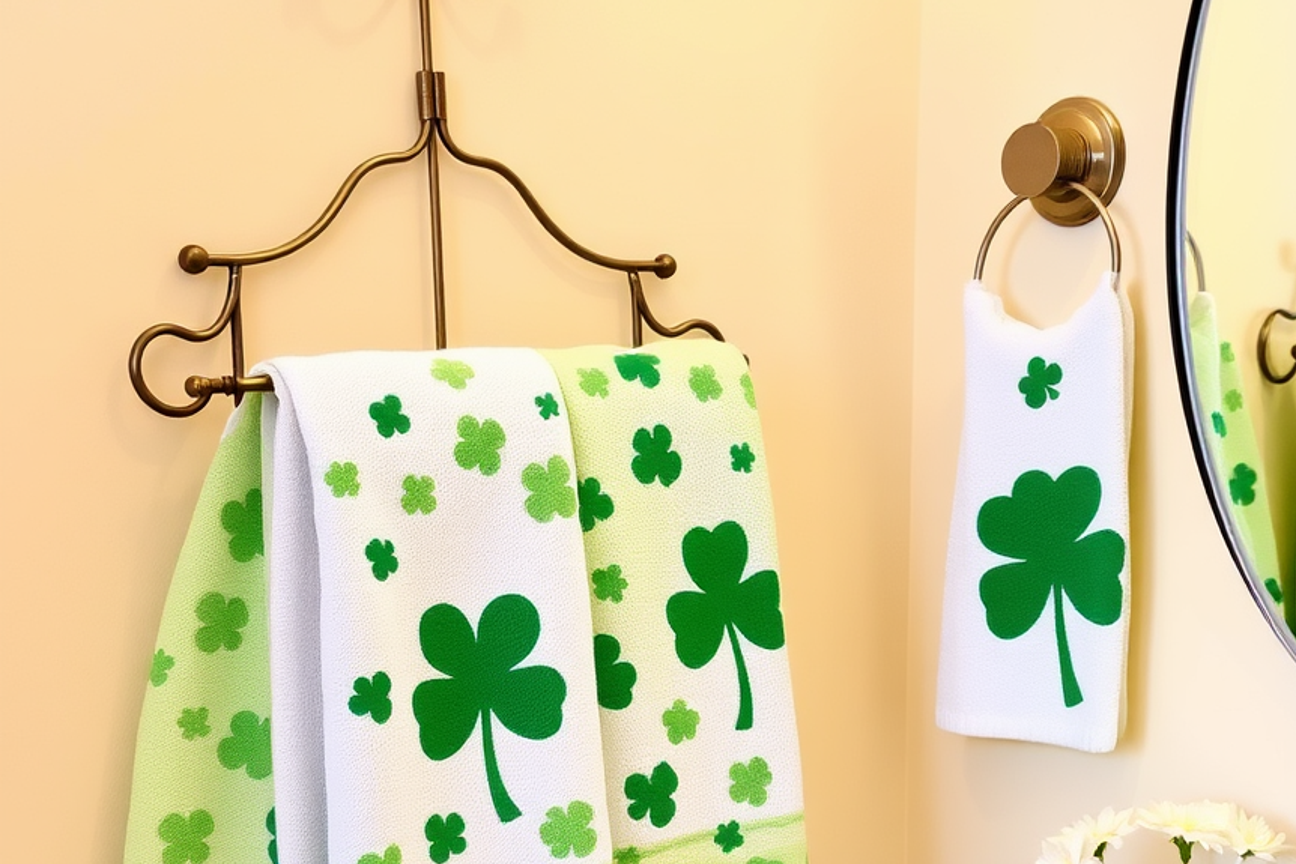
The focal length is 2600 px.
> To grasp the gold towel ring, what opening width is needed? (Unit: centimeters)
9 cm
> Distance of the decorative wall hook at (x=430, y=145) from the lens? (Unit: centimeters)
172 cm
